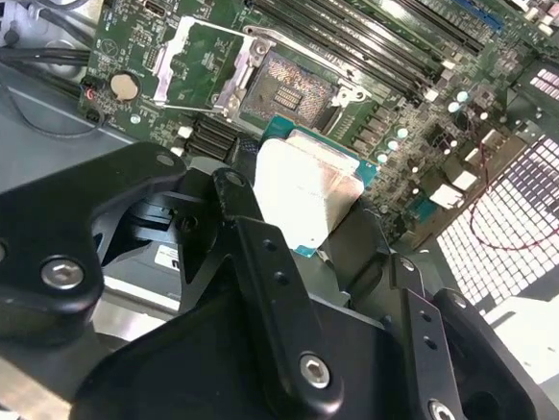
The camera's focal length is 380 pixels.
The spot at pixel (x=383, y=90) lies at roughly 28.7 cm from the camera.
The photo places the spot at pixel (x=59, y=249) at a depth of 6.3 cm.
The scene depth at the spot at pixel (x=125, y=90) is 28.5 cm.
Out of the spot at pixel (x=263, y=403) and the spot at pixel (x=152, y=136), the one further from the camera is the spot at pixel (x=152, y=136).
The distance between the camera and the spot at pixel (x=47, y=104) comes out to 29.1 cm.
